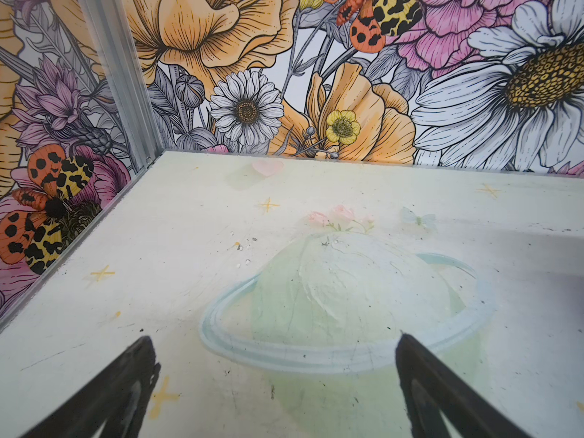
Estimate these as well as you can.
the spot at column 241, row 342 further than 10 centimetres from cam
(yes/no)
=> yes
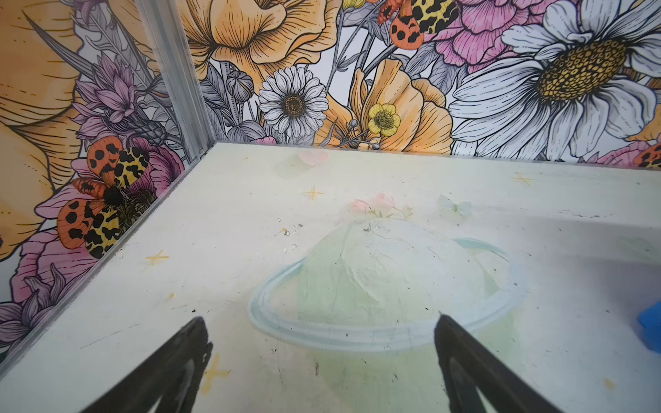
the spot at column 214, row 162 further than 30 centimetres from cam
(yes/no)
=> yes
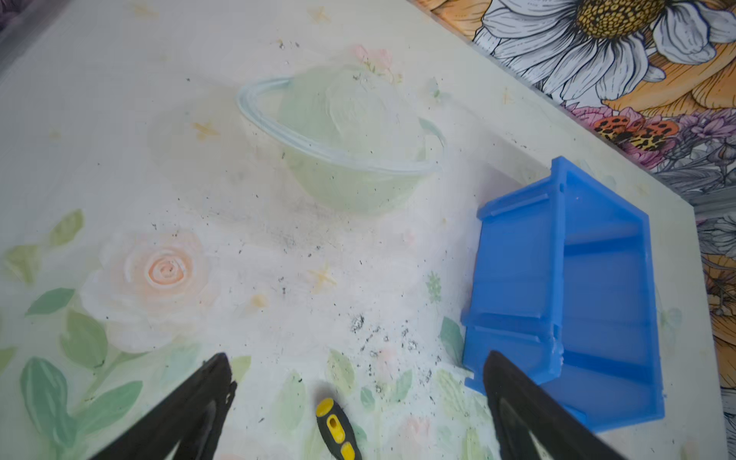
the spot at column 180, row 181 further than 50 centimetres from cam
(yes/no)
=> no
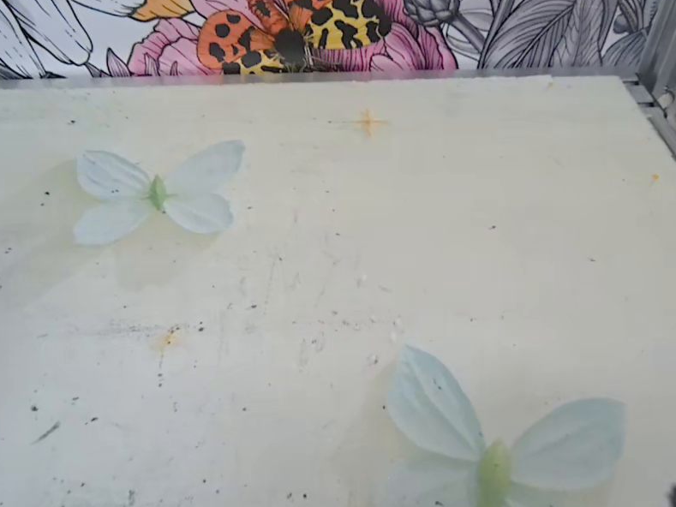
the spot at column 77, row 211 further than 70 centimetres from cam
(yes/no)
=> no
